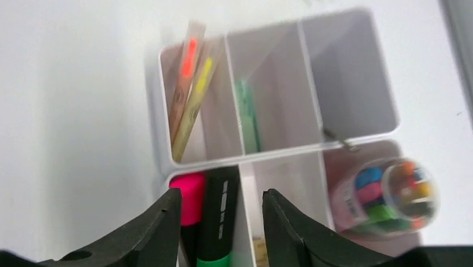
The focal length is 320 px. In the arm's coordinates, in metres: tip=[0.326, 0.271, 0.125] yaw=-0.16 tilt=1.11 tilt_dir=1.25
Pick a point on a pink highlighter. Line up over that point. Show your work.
Pink highlighter: at (192, 185)
Where the gripper would land: (189, 208)
Error right in the picture ≈ 0.001 m
Error up in the picture ≈ 0.015 m
Picture right, in the arm's axes = (cos(yaw), sin(yaw)) = (cos(-0.16), sin(-0.16)) = (0.987, -0.159)
Picture up, in the arm's axes = (-sin(yaw), cos(yaw)) = (0.159, 0.987)
Move = error right × picture right + error up × picture up = 0.001 × (0.987, -0.159) + 0.015 × (0.159, 0.987) = (0.003, 0.015) m
Target = tip + move = (0.326, 0.271) + (0.003, 0.015) = (0.329, 0.286) m
Length of the move = √(0.003² + 0.015²) = 0.015 m
Already lined up (within 0.02 m)? 0.015 < 0.02, so yes
